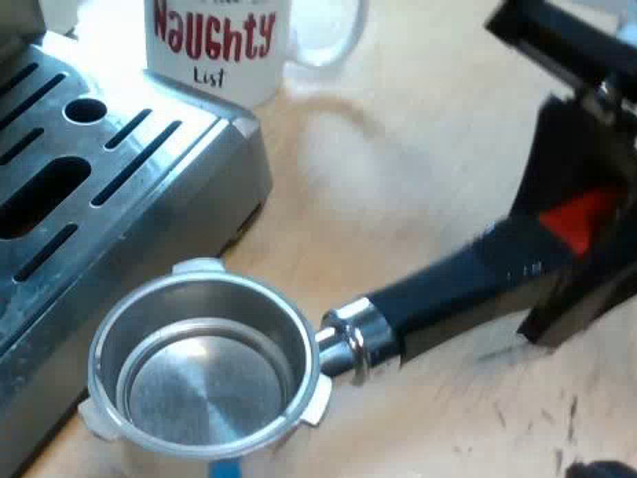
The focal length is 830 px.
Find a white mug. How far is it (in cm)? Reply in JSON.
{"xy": [226, 48], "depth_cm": 44.0}
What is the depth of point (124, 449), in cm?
22.3
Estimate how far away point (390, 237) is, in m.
0.415
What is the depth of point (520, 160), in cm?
45.8
